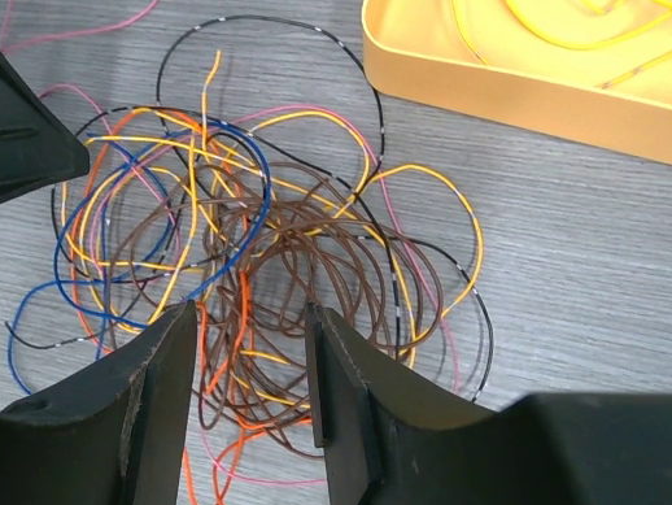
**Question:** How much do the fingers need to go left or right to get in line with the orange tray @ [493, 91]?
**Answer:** Right 3.6 in

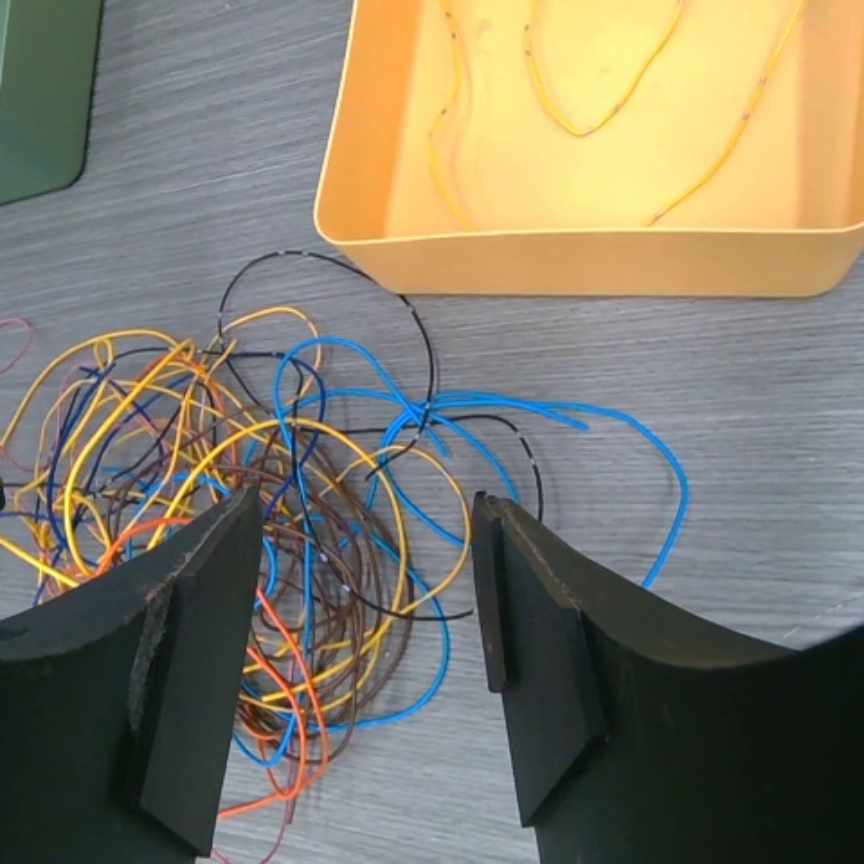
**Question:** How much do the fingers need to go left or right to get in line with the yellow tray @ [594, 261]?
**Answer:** Right 3.0 in

